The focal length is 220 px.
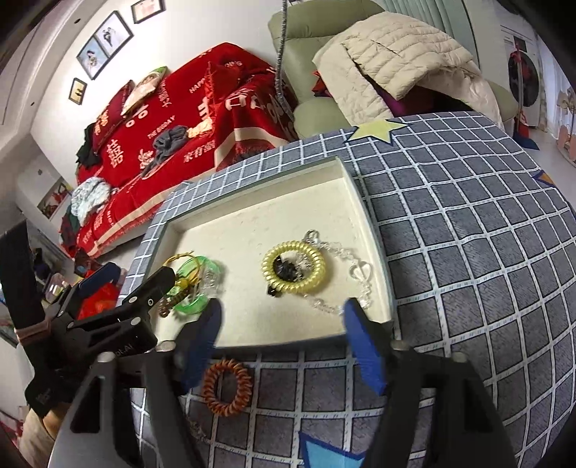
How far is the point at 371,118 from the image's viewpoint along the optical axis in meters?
0.467

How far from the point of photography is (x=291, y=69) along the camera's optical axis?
33.37 inches

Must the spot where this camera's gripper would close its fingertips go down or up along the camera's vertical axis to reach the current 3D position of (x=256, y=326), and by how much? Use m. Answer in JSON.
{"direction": "down", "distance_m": 0.038}

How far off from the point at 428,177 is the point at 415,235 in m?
0.093

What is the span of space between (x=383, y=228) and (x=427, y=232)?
0.047 m

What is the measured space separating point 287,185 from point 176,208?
0.273 m

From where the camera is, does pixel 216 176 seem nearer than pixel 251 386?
No

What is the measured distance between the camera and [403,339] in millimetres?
139

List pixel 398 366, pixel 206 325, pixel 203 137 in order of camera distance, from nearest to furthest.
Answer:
pixel 398 366, pixel 206 325, pixel 203 137

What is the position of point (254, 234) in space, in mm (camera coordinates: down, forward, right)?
(-14, 272, -33)

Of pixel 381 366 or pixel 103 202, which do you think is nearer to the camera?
pixel 381 366

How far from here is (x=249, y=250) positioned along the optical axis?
25.9 cm

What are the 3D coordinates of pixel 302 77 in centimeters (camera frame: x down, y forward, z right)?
(-79.9, 82.8, 9.7)

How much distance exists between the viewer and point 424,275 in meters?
0.160

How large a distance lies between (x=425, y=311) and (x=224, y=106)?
36.68 inches

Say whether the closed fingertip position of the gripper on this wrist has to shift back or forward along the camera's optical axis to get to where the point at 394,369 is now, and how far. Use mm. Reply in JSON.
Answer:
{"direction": "back", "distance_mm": 67}

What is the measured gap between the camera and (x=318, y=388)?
5.64 inches

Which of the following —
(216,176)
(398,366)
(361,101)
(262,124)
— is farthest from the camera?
(262,124)

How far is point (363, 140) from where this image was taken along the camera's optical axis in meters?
0.313

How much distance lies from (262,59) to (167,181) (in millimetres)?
1012

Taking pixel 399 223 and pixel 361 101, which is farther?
pixel 361 101

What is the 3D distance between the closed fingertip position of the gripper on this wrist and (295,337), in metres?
0.063

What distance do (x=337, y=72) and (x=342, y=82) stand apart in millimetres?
49

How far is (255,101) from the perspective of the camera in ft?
2.406

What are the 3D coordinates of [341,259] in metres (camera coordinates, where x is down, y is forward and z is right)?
(0.012, 0.203, 0.056)

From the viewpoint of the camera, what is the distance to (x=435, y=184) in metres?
0.207

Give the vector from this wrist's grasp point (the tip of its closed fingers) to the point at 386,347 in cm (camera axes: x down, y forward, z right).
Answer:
(0.3, -5.6, 4.0)
